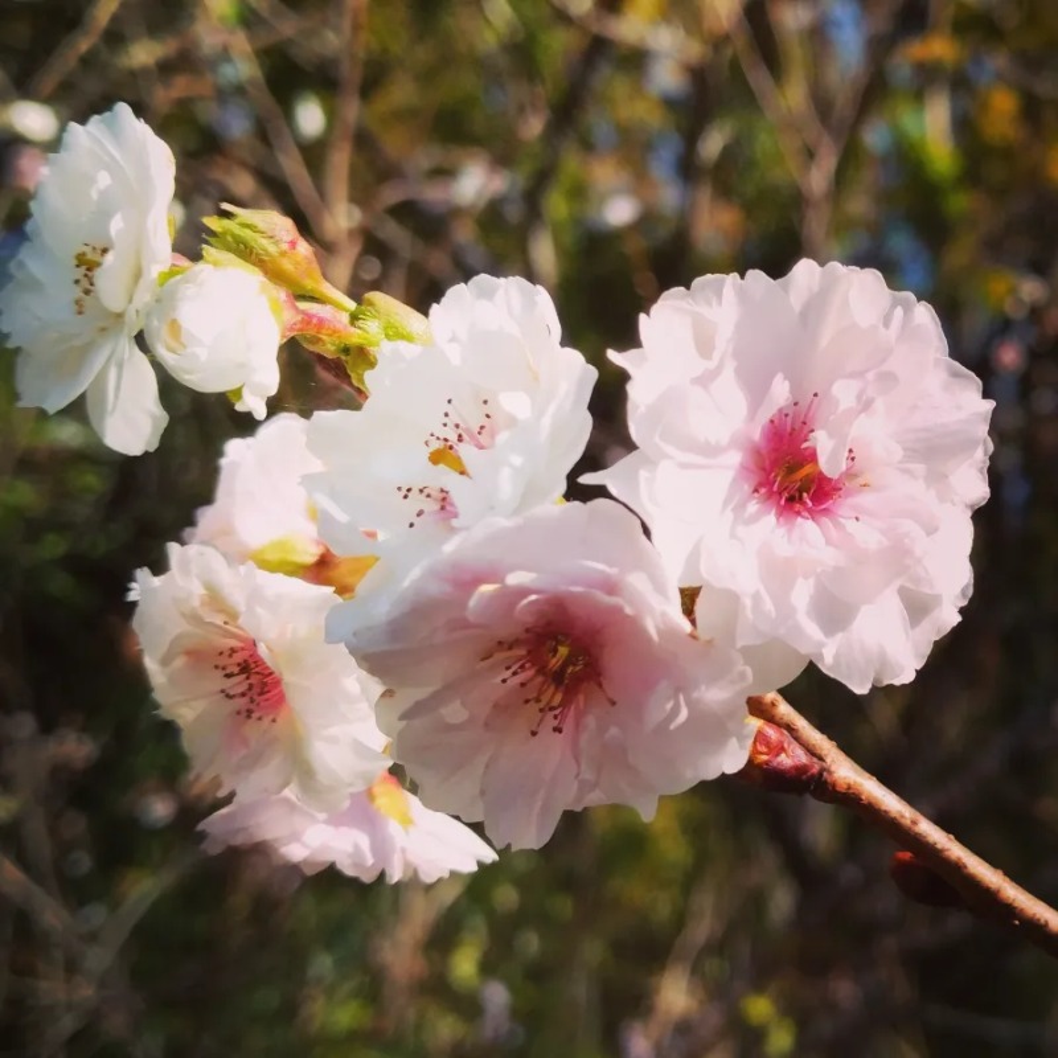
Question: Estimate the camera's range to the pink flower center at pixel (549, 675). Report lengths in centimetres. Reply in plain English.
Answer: The depth is 13.8 cm.

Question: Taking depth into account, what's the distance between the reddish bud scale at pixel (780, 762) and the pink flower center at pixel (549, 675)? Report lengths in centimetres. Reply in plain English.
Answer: Roughly 2.1 cm in a straight line.

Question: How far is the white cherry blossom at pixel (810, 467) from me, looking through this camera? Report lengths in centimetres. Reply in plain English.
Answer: 14.4 cm.

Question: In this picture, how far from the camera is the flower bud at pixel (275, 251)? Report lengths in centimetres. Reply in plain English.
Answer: About 14.6 cm from the camera.

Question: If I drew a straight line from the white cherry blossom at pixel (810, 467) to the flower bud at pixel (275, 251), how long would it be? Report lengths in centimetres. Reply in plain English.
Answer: It's about 5.3 cm.

